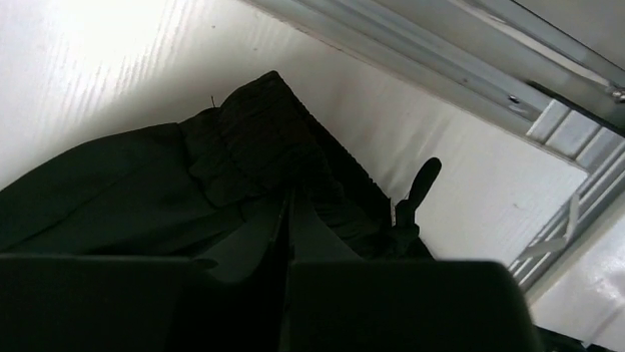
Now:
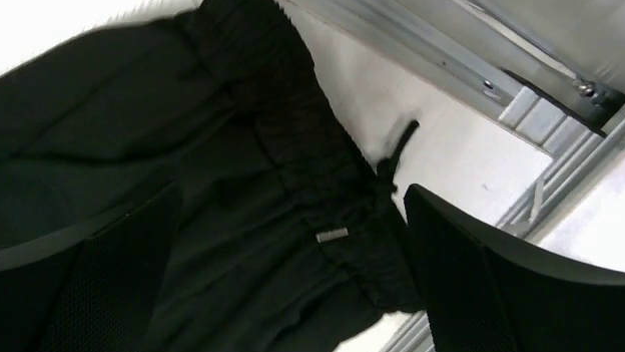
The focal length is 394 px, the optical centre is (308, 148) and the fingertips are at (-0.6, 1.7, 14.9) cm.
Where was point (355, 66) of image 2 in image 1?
[373, 94]
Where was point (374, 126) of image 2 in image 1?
[396, 154]
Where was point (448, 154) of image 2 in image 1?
[474, 175]
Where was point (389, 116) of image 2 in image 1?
[412, 143]
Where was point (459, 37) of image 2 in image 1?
[480, 52]
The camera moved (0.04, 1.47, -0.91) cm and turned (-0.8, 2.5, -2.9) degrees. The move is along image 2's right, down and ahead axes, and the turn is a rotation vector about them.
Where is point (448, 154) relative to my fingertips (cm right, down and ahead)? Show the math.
Same point in image 1: (474, 175)
Lens distortion: small
Corrected for the turn = (474, 175) rotated by (0.8, -2.5, 2.9) degrees = (453, 177)
Disparity in y = 177 − 154 = 23 px
Pixels from centre = 177 − 148 = 29 px
Depth = (focal length × move down − pixels from centre × move ahead) / disparity = (394 × 1.47 − 29 × (-0.91)) / 23 = (579.18 − (-26.39)) / 23 = 605.57 / 23 = 26.3 cm
Right of the camera = (x − centre x) × depth / focal length = (448 − 308) × 26.3 / 394 = 9.3 cm
Down from the camera = (y − centre y) × depth / focal length = (154 − 148) × 26.3 / 394 = 0.4 cm
From the fingertips = (right, down, depth) − fingertips = (9.3, 0.4, 26.3) − (-0.6, 1.7, 14.9) = (9.9, -1.3, 11.4) cm
Is that point where the fingertips would close? no
